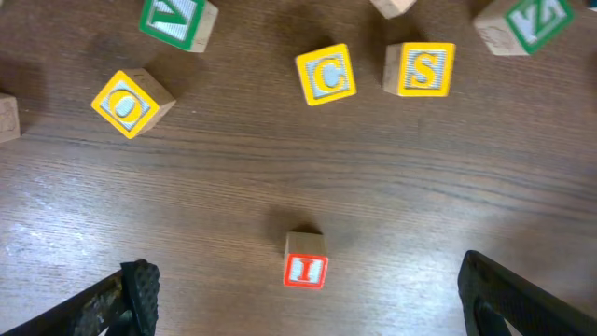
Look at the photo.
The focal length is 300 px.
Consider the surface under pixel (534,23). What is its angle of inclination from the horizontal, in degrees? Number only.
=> 6
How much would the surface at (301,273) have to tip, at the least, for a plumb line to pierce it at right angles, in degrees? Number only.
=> 1
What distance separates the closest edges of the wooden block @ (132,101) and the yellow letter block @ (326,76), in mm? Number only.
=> 84
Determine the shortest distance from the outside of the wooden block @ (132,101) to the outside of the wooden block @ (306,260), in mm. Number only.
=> 123
